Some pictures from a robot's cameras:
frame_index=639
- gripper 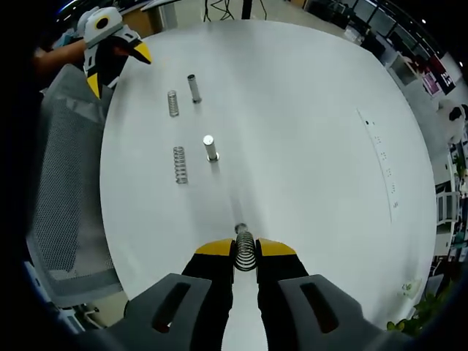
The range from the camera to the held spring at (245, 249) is 0.107 meters.
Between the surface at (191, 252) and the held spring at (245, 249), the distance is 0.115 meters.
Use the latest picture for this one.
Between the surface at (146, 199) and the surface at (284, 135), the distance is 0.233 meters.
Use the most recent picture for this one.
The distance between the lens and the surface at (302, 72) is 0.283 meters.
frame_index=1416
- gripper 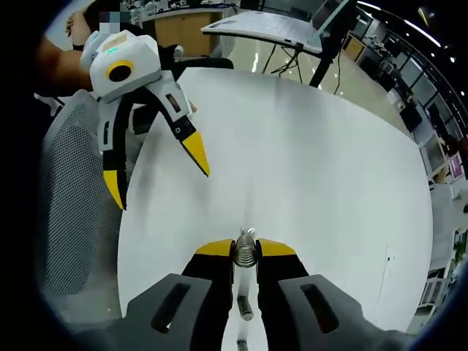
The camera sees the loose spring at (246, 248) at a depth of 0.109 meters.
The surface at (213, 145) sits 0.264 meters from the camera.
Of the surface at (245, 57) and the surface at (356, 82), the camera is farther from the surface at (356, 82).
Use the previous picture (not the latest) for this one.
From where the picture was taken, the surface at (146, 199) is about 0.196 meters away.
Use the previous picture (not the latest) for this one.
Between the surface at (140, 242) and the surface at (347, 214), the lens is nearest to the surface at (140, 242).
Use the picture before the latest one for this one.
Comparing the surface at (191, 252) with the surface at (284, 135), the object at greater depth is the surface at (284, 135).
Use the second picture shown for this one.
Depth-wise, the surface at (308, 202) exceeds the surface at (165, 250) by 0.050 meters.
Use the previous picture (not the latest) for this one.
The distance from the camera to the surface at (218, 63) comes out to 0.269 meters.
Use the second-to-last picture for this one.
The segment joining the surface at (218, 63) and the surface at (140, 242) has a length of 0.366 meters.
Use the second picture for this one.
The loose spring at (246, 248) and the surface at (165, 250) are 0.152 meters apart.
